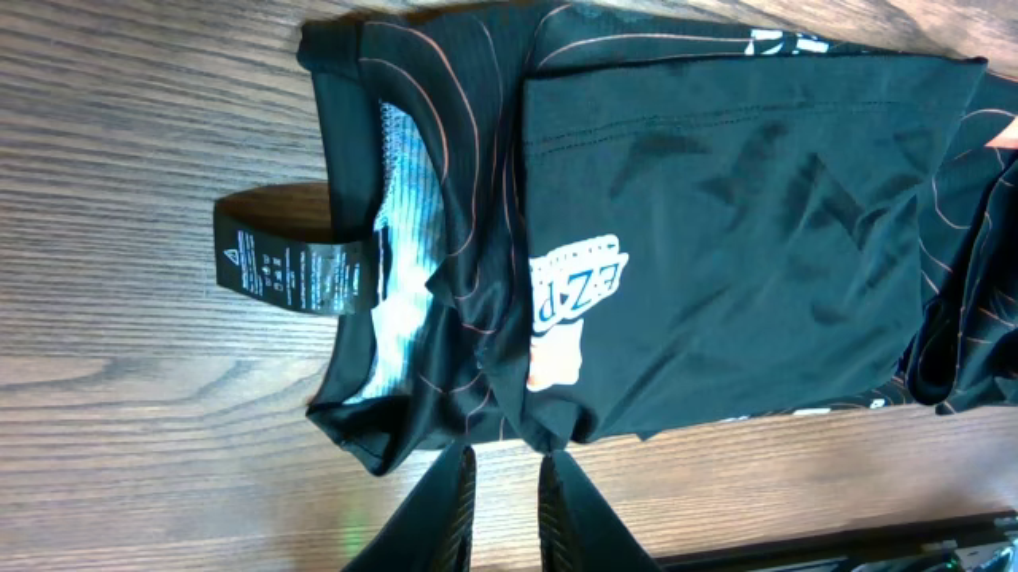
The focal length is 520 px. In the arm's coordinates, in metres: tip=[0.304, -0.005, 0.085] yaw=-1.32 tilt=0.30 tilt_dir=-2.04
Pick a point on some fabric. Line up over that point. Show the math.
Fabric: pixel (737, 180)
Going straight down, the gripper lands at: (452, 252)
Gap right in the picture ~ 0.104 m
Gap up in the picture ~ 0.005 m
Picture right, in the arm's axes = (cos(yaw), sin(yaw)) = (cos(-1.32), sin(-1.32)) = (0.248, -0.969)
Picture up, in the arm's axes = (-sin(yaw), cos(yaw)) = (0.969, 0.248)
Move = gap right * picture right + gap up * picture up = 0.104 * (0.248, -0.969) + 0.005 * (0.969, 0.248) = (0.031, -0.100) m
Target = tip + move = (0.304, -0.005) + (0.031, -0.100) = (0.335, -0.105) m
Distance to move = sqrt(0.031**2 + (-0.100)**2) = 0.105 m
Already lined up (within 0.02 m)? 0.105 >= 0.02, so no
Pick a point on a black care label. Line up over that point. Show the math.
Black care label: pixel (315, 278)
Going straight down, the gripper lands at: (452, 252)
Gap right in the picture ~ -0.041 m
Gap up in the picture ~ -0.009 m
Picture right, in the arm's axes = (cos(yaw), sin(yaw)) = (cos(-1.32), sin(-1.32)) = (0.248, -0.969)
Picture up, in the arm's axes = (-sin(yaw), cos(yaw)) = (0.969, 0.248)
Move = gap right * picture right + gap up * picture up = -0.041 * (0.248, -0.969) + (-0.009) * (0.969, 0.248) = (-0.019, 0.037) m
Target = tip + move = (0.304, -0.005) + (-0.019, 0.037) = (0.285, 0.032) m
Distance to move = sqrt((-0.019)**2 + 0.037**2) = 0.042 m
Already lined up (within 0.02 m)? 0.042 >= 0.02, so no
